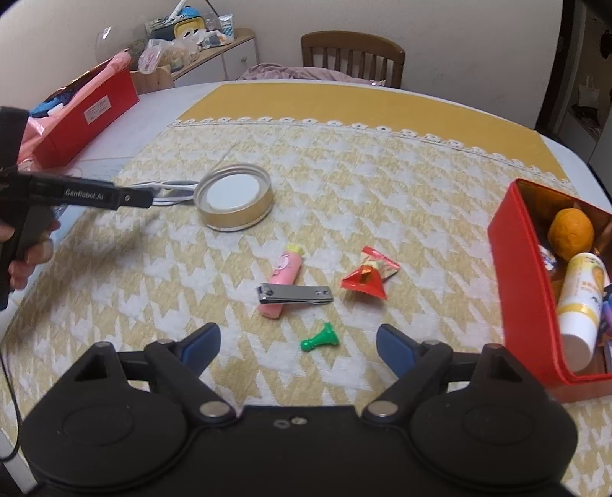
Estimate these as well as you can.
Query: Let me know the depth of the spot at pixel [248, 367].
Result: 7.3 inches
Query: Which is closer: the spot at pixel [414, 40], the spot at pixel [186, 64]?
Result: the spot at pixel [186, 64]
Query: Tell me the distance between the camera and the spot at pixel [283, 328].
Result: 7.9 inches
